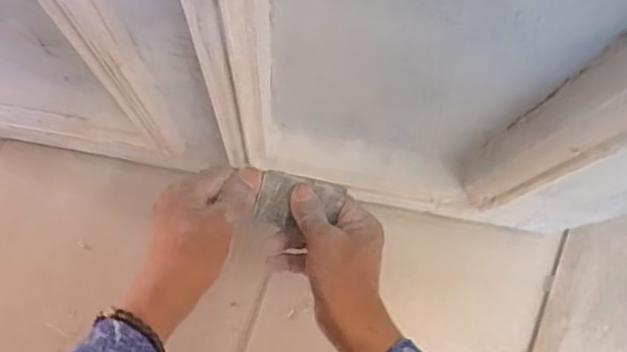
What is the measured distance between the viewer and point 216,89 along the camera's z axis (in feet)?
0.995

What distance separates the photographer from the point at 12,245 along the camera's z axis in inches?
22.98

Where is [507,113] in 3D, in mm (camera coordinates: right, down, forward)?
(123, -40, 363)

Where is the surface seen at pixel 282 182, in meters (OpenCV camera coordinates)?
(-0.026, 0.005, 0.489)

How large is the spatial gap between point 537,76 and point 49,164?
505 millimetres

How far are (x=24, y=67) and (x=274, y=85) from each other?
7.94 inches

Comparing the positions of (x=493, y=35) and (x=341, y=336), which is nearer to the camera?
(x=493, y=35)

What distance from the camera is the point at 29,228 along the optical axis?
58.8cm

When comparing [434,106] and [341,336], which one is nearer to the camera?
[434,106]

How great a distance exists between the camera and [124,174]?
61.3cm

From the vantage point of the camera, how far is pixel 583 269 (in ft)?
1.968

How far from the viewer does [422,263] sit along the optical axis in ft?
1.980

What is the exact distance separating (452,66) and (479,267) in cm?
35.0

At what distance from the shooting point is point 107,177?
61.1cm

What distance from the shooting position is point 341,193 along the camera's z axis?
1.599 ft

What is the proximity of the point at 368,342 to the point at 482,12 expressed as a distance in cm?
26.1

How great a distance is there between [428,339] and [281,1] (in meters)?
0.418

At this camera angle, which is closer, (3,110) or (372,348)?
(372,348)

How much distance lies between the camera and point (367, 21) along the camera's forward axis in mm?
276

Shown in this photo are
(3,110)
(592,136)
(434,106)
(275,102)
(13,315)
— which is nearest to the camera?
(592,136)

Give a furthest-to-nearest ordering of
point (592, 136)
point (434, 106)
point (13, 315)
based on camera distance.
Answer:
point (13, 315)
point (434, 106)
point (592, 136)

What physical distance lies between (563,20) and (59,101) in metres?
0.376

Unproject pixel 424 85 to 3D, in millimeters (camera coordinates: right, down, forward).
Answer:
(65, -53, 336)
